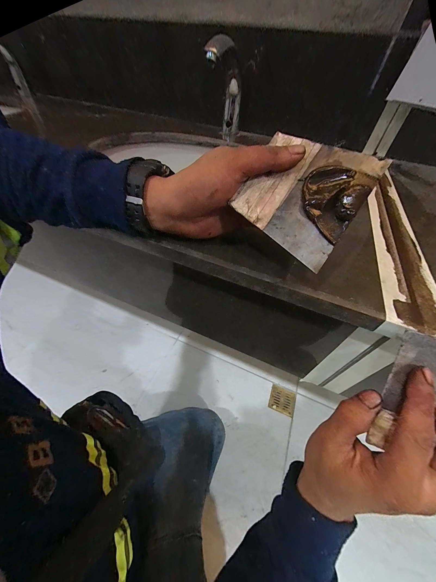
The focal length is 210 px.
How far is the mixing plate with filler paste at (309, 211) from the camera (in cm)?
17.7
